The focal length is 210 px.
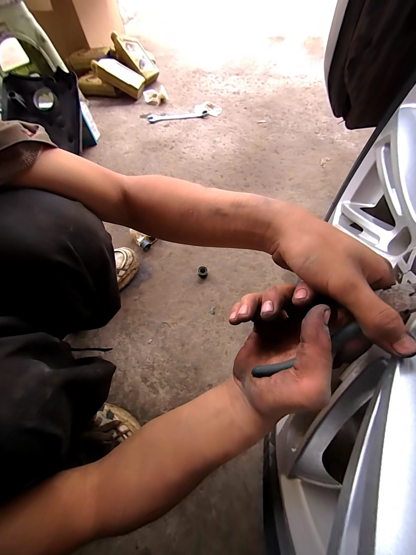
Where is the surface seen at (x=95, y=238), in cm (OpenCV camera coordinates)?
(-11.9, -4.1, 21.6)

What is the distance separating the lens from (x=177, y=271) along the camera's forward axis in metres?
0.629

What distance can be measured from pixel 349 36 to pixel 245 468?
76.4 centimetres

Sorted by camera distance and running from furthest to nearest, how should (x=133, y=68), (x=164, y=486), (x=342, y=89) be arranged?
(x=133, y=68) > (x=342, y=89) > (x=164, y=486)

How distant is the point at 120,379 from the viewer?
0.516 metres

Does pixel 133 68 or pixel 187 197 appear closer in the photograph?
pixel 187 197

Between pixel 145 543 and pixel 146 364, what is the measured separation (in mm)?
325

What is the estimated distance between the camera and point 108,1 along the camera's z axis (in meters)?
1.088

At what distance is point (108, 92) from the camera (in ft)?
3.366

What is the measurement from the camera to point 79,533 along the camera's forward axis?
188 millimetres

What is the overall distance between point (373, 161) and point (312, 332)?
1.098 feet

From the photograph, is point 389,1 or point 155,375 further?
point 155,375

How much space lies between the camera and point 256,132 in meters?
0.880

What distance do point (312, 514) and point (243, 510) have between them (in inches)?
14.80

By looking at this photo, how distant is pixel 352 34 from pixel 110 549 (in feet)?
3.138

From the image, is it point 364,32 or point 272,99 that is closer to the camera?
point 364,32

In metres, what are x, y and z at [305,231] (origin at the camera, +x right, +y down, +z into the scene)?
(0.076, -0.036, 0.160)

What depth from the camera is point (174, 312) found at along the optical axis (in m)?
0.579

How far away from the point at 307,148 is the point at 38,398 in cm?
104.2

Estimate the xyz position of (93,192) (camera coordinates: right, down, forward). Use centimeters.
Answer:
(-12.7, -9.4, 22.8)

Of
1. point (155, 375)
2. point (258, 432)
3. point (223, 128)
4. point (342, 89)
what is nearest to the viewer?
point (258, 432)

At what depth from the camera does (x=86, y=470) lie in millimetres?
228

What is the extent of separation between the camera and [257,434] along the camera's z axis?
0.576ft
